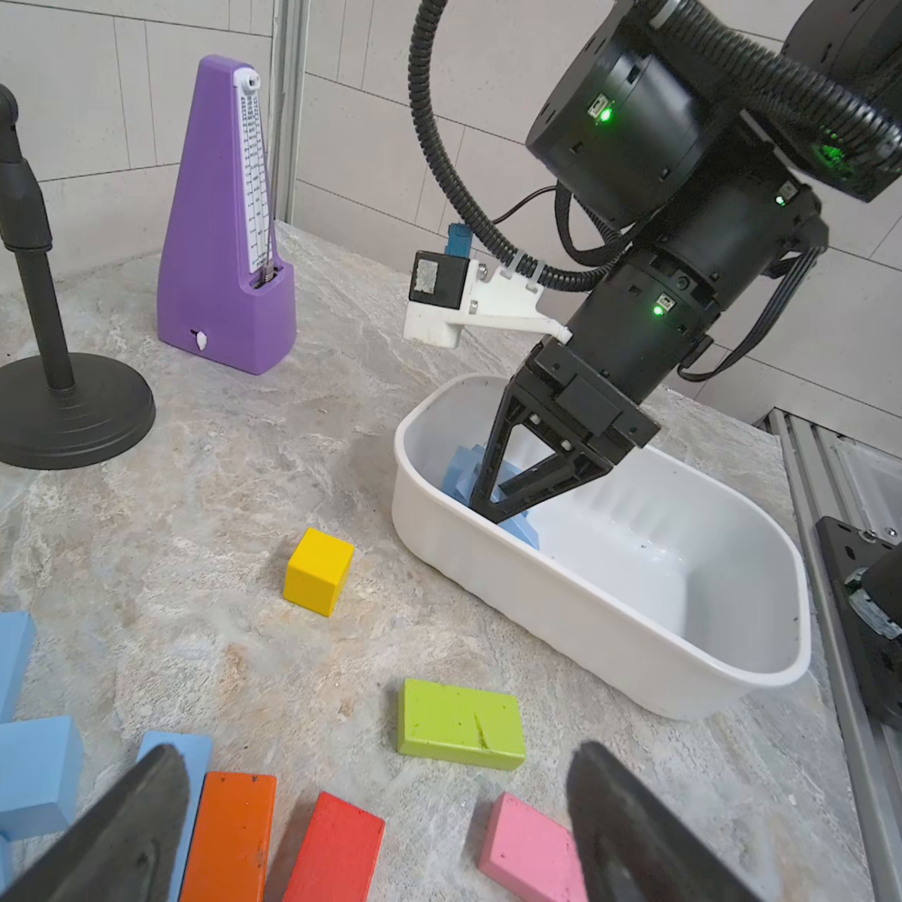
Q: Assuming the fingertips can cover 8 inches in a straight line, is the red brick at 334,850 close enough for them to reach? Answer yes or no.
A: yes
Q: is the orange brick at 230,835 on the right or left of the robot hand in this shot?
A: left
